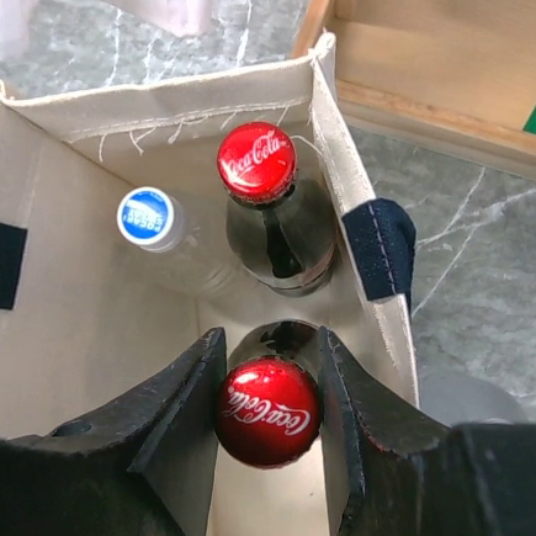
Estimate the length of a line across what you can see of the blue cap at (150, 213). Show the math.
Actual size ≈ 3.1 cm
Edge pixels: (150, 187), (150, 249)
Size in pixels = 249 - 187 = 62 px
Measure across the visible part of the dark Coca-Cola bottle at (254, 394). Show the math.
Actual size ≈ 1.9 cm
Edge pixels: (218, 394), (318, 394)
Size in pixels = 318 - 218 = 100 px
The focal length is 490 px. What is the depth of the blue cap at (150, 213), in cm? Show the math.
Depth = focal length × actual size / size in pixels = 490 × 3.1 / 62 = 24.5 cm
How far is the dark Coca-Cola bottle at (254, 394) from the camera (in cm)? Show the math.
Depth = focal length × actual size / size in pixels = 490 × 1.9 / 100 = 9.3 cm
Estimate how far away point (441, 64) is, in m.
0.445
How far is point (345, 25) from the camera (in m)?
0.454
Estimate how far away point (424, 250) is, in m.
0.436
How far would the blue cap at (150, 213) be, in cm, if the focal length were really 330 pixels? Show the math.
Depth = focal length × actual size / size in pixels = 330 × 3.1 / 62 = 16.5 cm
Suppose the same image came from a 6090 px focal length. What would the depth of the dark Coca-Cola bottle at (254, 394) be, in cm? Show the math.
Depth = focal length × actual size / size in pixels = 6090 × 1.9 / 100 = 115.7 cm
